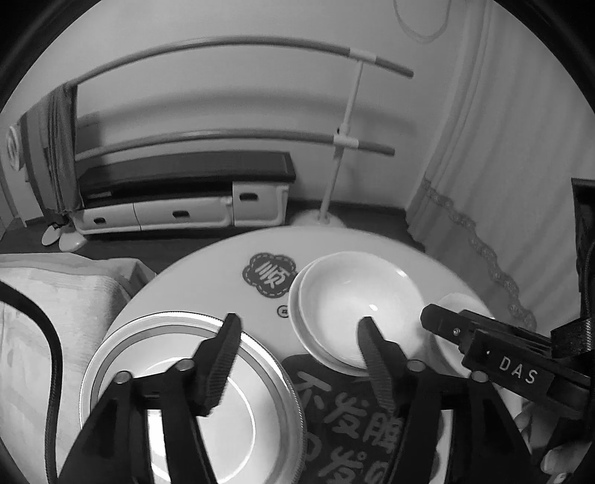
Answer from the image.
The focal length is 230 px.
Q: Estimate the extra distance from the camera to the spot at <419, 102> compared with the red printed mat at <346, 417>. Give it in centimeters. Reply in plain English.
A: I'd say 88.6 centimetres.
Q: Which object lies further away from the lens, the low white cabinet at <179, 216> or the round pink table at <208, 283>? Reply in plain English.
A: It would be the low white cabinet.
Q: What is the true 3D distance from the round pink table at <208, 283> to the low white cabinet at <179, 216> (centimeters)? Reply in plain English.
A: Roughly 101.5 centimetres in a straight line.
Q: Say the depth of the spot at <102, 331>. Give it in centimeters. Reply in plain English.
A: Approximately 45.4 centimetres.
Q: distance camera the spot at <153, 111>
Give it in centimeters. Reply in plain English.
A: Somewhere near 98.3 centimetres.
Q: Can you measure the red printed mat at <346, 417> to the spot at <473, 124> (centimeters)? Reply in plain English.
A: Close to 154.1 centimetres.
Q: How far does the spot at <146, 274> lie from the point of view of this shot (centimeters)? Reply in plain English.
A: About 72.3 centimetres.
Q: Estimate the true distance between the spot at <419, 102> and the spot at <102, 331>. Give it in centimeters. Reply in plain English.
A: Estimated: 185.6 centimetres.
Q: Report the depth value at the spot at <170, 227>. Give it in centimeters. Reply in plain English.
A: 118.3 centimetres from the camera.
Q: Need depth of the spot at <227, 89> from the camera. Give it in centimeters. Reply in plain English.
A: Around 98.7 centimetres.
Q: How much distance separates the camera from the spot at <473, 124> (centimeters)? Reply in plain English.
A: 92.0 centimetres or so.
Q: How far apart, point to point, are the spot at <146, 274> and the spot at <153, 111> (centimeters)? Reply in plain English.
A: Around 95.5 centimetres, point to point.
